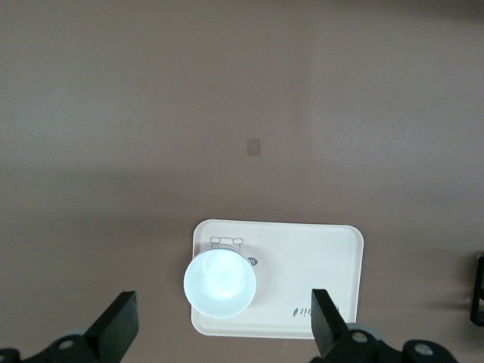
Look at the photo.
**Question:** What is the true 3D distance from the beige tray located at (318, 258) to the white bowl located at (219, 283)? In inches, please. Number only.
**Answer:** 7.2

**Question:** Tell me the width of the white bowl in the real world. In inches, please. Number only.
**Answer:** 4.6

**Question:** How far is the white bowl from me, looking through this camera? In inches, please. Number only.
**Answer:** 20.5

